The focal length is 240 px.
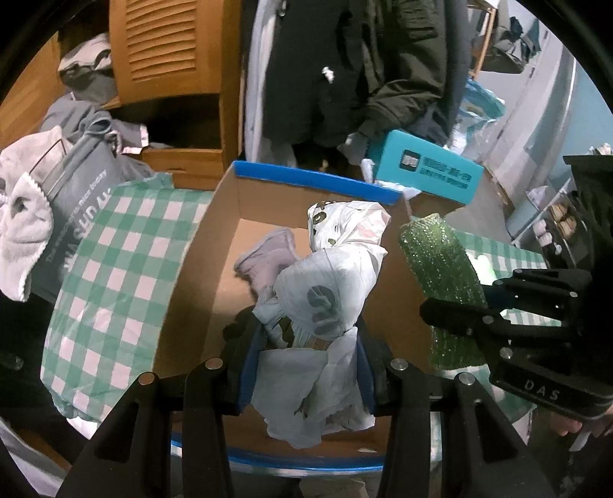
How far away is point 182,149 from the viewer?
26.54 inches

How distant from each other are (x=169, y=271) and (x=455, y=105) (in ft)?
2.317

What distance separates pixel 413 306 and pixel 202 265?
0.225 meters

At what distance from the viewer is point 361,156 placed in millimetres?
607

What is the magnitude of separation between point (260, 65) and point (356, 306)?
0.613 metres

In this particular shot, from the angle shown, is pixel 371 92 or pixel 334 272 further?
pixel 371 92

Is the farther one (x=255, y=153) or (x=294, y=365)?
(x=255, y=153)

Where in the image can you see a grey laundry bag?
(81, 214)

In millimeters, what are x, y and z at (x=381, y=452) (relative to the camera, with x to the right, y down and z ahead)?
(75, 190, 161)

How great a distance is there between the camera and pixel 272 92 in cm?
44.9

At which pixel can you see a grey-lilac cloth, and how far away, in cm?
(268,256), 26.1 cm

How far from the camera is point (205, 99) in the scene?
24.25 inches

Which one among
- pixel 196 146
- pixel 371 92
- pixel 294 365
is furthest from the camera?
pixel 196 146

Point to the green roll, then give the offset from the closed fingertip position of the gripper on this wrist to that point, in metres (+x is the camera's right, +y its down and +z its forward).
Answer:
[440, 269], offset (0.087, -0.028, 0.002)

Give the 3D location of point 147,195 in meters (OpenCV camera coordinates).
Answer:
(-0.294, -0.117, 0.354)

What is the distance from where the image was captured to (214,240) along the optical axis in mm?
263

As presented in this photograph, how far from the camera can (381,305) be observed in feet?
0.963

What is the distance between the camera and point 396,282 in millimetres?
265

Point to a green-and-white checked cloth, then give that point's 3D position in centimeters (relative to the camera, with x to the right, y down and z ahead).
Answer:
(115, 269), at (-30.3, 1.7, 28.4)

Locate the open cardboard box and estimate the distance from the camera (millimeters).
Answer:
(202, 269), 238 millimeters

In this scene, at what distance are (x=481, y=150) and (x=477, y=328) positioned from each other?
73.5 centimetres

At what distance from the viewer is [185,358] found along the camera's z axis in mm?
200
